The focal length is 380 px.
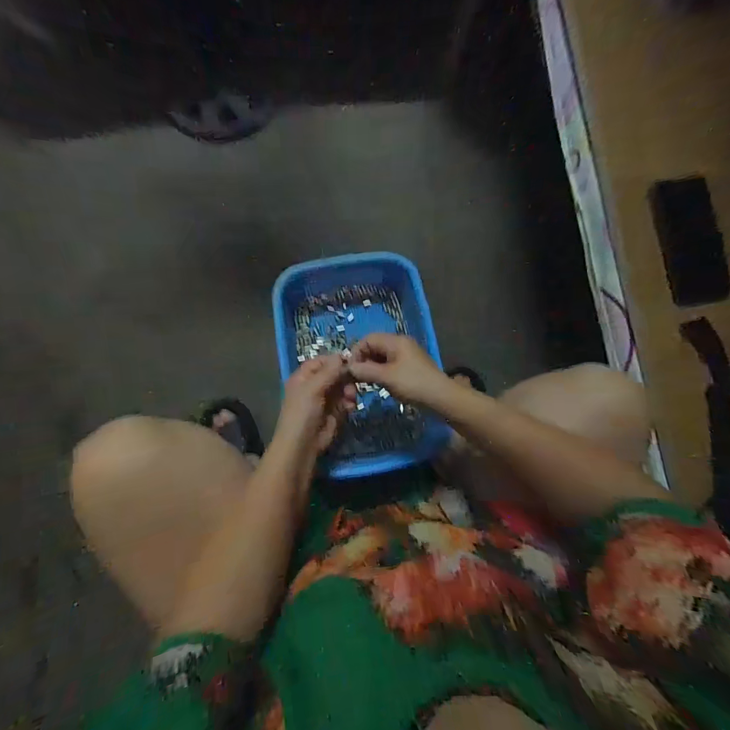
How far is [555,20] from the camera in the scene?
55.2cm

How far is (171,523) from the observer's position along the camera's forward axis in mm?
343

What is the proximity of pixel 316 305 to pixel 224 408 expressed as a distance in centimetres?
33.0

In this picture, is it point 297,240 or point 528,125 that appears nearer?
point 528,125

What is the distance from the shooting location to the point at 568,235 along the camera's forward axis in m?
0.551

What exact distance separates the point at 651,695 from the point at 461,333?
597 millimetres

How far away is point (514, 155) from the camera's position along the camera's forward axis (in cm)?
63.4

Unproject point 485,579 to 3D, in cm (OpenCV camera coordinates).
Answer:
(9.8, 17.5, 31.0)

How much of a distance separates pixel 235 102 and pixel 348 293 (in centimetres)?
61.1

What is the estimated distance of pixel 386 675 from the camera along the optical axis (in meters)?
0.253

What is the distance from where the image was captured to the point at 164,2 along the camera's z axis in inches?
28.60

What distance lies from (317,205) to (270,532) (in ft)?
2.672

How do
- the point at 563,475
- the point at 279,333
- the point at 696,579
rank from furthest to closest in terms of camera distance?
1. the point at 279,333
2. the point at 563,475
3. the point at 696,579

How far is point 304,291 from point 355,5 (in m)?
0.678

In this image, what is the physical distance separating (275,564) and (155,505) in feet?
0.417

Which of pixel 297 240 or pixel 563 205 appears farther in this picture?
pixel 297 240

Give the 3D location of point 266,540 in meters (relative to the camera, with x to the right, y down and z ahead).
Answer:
(-0.098, 0.175, 0.378)

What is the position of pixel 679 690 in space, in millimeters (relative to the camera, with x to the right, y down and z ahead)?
(171, 177, 206)

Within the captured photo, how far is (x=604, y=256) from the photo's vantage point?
507 millimetres

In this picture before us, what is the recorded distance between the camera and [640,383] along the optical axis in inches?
18.49

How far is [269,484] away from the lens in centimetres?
39.1

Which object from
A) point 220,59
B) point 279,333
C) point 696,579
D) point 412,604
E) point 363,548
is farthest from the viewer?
point 220,59

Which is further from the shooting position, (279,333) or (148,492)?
(279,333)
